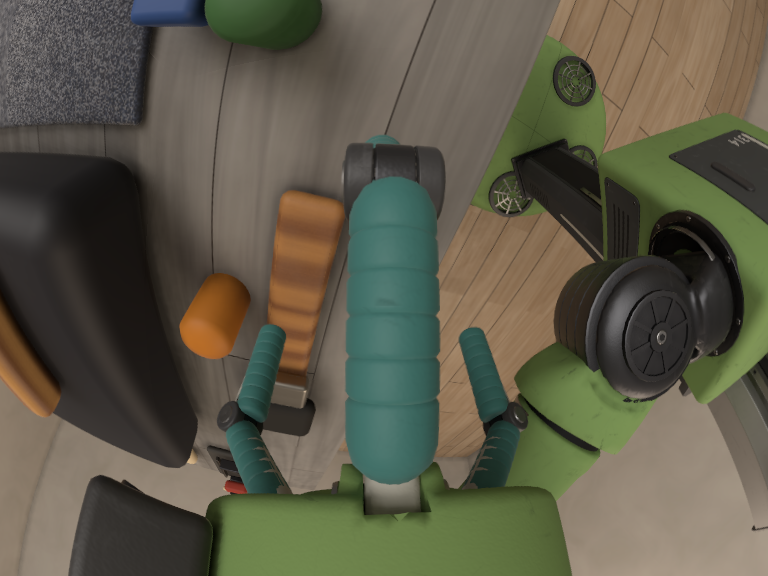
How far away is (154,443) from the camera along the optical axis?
27.9 centimetres

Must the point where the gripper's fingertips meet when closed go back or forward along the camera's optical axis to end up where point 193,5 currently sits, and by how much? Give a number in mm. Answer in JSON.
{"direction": "back", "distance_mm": 48}

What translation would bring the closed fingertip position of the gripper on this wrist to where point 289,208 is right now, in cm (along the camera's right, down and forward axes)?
(-6.3, -5.6, 7.2)

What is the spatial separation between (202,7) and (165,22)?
0.073 feet

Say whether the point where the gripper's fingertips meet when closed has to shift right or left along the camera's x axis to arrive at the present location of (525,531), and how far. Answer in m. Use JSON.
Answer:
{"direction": "right", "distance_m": 0.025}

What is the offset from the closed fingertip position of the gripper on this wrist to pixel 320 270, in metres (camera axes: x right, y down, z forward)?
(-0.047, -0.014, 0.108)

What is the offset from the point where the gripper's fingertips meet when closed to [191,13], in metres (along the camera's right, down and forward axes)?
(-0.093, -0.139, -0.045)

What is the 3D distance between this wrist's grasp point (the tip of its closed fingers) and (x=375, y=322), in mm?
92

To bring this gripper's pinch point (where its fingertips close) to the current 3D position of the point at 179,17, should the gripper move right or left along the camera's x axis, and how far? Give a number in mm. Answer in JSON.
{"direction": "left", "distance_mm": 100}

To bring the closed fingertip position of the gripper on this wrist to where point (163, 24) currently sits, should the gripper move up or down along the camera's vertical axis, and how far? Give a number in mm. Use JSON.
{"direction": "up", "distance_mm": 142}

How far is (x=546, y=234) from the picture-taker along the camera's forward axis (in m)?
1.098

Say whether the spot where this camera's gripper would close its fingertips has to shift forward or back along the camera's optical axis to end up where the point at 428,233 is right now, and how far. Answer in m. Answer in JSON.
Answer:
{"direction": "back", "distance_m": 0.088}

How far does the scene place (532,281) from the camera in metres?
1.251

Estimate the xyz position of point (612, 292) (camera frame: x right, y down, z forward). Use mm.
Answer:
(131, 3, 141)

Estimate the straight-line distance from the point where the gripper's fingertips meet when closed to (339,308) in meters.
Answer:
0.165

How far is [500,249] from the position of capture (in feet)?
3.745

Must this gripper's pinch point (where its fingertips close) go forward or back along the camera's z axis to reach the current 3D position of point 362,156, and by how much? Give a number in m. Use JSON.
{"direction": "back", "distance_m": 0.087}

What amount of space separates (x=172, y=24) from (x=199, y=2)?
2.1 cm

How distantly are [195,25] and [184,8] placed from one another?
19 millimetres

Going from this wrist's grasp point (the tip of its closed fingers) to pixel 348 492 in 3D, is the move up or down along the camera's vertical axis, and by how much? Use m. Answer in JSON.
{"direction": "down", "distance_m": 0.029}
